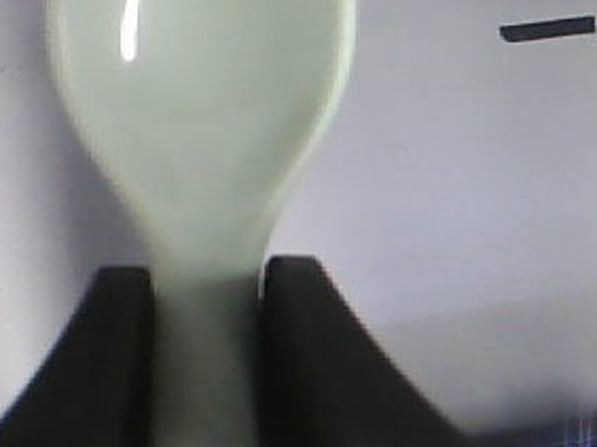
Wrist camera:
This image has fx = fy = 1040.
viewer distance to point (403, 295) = 108.5 centimeters
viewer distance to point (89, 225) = 107.4 centimeters
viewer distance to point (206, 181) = 11.5 centimeters
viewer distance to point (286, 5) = 11.2 centimeters
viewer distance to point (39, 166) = 105.6 centimeters
